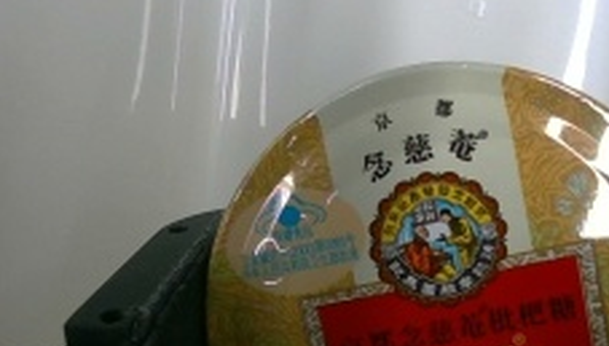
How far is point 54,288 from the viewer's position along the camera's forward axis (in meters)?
0.197

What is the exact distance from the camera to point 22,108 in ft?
0.653

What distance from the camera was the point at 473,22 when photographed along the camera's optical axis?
17.9cm

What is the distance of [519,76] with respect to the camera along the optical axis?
0.061m

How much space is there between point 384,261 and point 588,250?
2.3 cm

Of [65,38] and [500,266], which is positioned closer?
[500,266]

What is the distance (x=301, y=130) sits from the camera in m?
0.066

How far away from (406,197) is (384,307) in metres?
0.013

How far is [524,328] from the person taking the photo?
62mm

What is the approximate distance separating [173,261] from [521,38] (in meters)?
0.139

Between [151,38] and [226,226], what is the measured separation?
0.458 feet

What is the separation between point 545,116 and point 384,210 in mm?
20

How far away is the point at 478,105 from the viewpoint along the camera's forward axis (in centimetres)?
6.2

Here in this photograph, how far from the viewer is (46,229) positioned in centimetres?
19.8

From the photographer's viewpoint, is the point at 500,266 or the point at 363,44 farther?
the point at 363,44

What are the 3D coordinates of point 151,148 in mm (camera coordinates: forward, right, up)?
(193, -47, 7)

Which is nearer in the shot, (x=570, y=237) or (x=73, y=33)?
(x=570, y=237)

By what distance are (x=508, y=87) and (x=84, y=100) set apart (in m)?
0.163

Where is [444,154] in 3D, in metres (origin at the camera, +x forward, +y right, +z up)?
(0.062, 0.015, 0.002)

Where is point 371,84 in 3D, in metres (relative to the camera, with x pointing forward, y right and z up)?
(0.064, 0.008, 0.010)

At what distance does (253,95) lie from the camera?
0.618 ft
